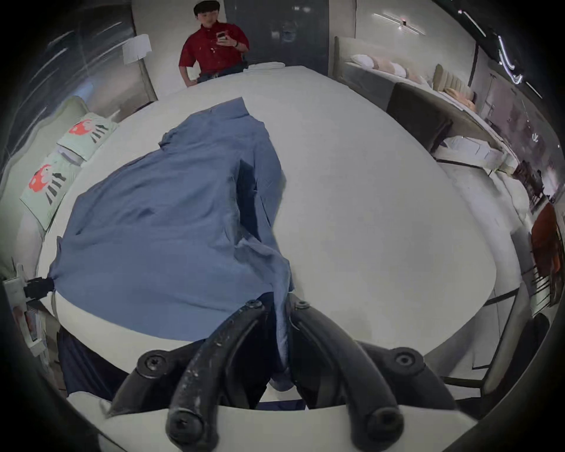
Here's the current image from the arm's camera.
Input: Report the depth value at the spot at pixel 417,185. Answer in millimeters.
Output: 194 mm
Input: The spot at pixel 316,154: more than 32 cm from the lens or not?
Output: No
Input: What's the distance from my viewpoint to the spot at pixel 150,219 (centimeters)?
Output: 18.4 cm
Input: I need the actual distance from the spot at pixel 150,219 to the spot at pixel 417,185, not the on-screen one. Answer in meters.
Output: 0.388 m
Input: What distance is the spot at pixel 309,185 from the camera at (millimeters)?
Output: 200 mm
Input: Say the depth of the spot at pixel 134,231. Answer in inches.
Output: 7.0 in
